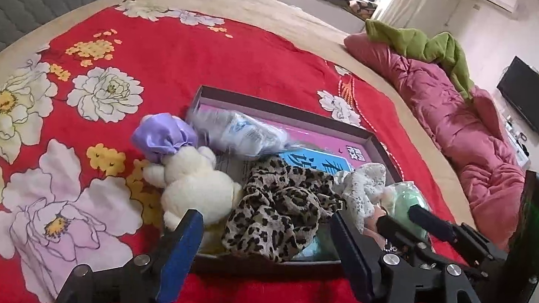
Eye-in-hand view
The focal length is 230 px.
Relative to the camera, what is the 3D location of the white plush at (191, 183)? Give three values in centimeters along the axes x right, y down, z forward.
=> (-5.3, 2.0, 15.0)
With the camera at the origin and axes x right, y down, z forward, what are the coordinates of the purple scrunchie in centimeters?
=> (-7.8, -1.4, 15.4)
